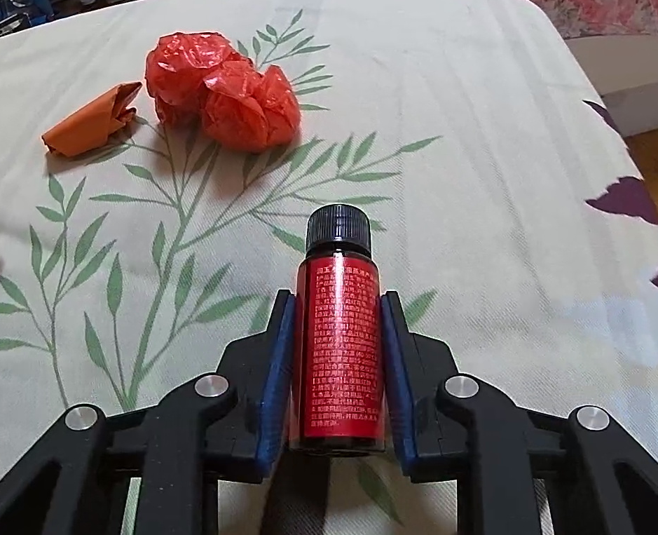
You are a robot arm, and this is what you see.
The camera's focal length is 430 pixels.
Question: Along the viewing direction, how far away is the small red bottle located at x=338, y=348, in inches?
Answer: 4.2 in

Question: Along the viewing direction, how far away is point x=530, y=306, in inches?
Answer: 5.6 in

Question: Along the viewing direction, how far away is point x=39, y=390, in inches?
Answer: 5.1 in

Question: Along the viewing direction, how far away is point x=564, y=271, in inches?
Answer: 5.8 in

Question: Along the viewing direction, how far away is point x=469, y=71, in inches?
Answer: 8.4 in

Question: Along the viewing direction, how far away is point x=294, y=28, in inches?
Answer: 9.6 in

